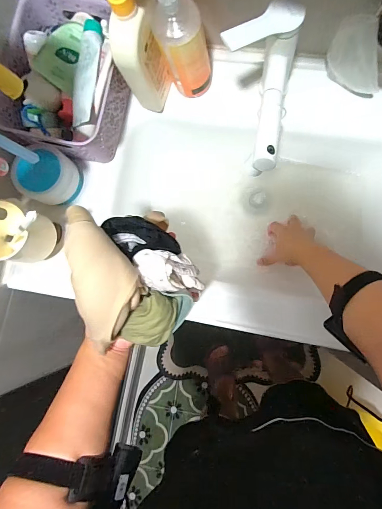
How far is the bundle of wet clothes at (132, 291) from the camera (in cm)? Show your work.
Edge pixels: (150, 214), (150, 347)
Physical size ≈ 14.8 cm
Size in the image = 347 - 214 = 133 px
Focal length ≈ 300 px
Distance = focal length * physical size / size in the image = 300 * 14.8 / 133 = 33.4 cm
